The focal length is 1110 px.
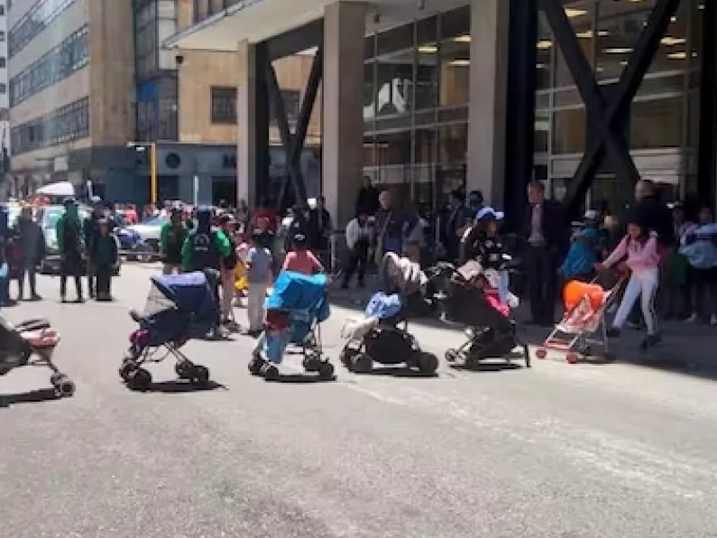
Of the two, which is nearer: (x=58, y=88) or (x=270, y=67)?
(x=270, y=67)

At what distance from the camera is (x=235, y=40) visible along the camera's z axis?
116ft

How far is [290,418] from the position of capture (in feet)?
30.3

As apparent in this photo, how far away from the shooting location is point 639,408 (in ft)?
33.0

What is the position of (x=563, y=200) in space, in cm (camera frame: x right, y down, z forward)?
(374, -125, 2071)

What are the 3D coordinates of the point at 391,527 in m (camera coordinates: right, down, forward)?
(0.18, 1.43, 6.12)

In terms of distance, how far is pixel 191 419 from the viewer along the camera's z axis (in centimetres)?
916

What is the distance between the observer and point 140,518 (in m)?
6.21

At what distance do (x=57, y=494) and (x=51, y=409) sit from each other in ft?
9.96

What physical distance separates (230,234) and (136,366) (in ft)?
21.7

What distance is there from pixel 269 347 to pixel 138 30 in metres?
49.8

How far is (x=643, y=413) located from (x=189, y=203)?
43766 mm

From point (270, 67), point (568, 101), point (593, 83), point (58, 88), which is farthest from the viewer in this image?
point (58, 88)

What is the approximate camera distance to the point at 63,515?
6278 millimetres

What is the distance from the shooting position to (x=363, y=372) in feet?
38.9

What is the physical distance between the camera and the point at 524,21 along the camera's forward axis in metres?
21.9

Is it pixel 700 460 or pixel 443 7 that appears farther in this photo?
pixel 443 7

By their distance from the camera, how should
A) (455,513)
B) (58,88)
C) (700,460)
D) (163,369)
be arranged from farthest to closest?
(58,88) → (163,369) → (700,460) → (455,513)

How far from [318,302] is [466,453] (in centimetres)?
377

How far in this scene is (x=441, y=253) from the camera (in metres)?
21.3

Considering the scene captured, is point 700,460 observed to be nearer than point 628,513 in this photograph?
No

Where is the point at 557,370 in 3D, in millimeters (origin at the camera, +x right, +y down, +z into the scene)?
(2182, 1118, 12367)

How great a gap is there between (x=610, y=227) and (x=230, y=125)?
41.1m
